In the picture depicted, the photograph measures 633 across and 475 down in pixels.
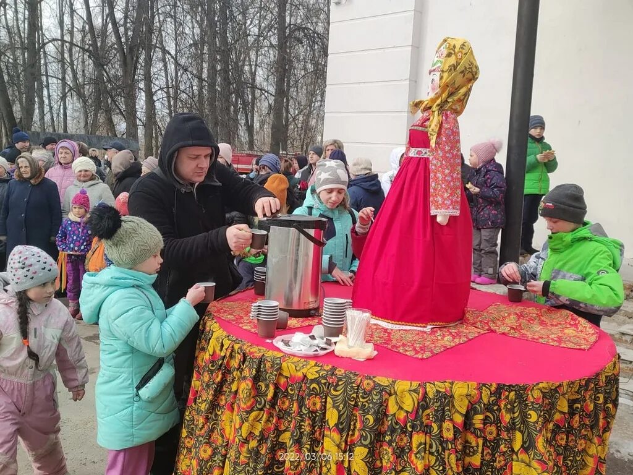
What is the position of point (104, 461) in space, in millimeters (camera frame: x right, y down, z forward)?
(-1194, 1260, 2750)

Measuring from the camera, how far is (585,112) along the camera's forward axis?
5129 mm

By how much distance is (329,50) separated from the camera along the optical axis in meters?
7.09

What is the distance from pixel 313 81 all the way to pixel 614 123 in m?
8.86

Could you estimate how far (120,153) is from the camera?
5957mm

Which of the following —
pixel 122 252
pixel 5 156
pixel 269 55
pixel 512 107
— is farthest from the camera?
pixel 269 55

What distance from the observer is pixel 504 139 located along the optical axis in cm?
580

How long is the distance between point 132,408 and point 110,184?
5127 mm

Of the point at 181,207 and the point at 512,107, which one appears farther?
the point at 512,107

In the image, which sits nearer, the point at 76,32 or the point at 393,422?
the point at 393,422

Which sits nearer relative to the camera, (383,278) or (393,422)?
(393,422)

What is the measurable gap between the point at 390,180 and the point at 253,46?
935cm

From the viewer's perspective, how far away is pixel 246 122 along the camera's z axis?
13.8m

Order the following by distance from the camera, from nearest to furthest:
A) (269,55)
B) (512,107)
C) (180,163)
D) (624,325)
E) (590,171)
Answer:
(180,163)
(512,107)
(624,325)
(590,171)
(269,55)

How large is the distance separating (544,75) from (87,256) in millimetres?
5130

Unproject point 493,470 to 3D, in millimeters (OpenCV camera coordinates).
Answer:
(553, 729, 1527)

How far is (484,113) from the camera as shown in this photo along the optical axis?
5852 millimetres

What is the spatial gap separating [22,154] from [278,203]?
4178 mm

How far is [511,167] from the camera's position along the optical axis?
2.94m

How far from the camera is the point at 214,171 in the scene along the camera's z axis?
260cm

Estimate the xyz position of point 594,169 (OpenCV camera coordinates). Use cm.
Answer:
(289, -71, 508)

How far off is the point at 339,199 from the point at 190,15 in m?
12.5

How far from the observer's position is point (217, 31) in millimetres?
13008
